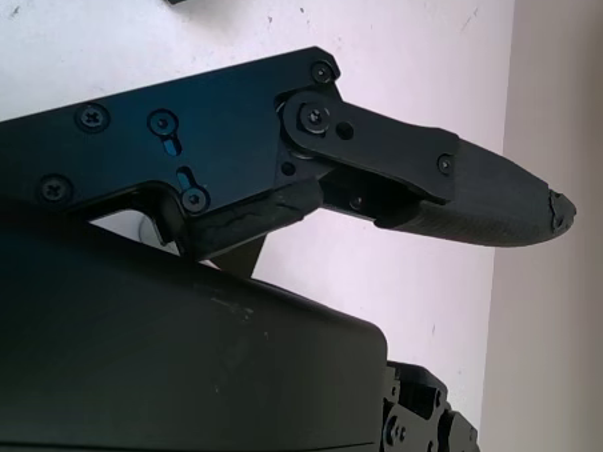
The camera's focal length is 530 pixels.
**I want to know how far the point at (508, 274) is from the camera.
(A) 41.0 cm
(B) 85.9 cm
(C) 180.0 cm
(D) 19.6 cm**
B

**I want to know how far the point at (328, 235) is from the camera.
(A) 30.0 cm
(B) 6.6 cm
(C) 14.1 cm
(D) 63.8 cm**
A

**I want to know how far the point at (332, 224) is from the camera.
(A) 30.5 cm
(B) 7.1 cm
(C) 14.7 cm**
A

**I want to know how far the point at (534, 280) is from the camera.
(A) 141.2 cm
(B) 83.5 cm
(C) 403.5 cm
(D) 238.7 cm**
B

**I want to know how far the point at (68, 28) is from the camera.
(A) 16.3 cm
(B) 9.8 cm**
A

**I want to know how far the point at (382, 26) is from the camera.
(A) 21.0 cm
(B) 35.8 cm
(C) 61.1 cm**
B

